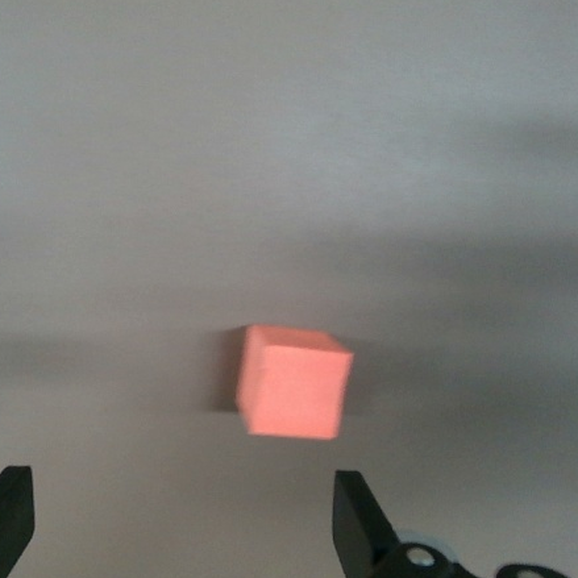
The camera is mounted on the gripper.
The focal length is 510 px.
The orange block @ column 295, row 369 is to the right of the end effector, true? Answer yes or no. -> Yes.
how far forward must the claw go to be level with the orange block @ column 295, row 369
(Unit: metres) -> 0.174 m.
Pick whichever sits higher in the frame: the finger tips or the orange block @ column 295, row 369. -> The orange block @ column 295, row 369.
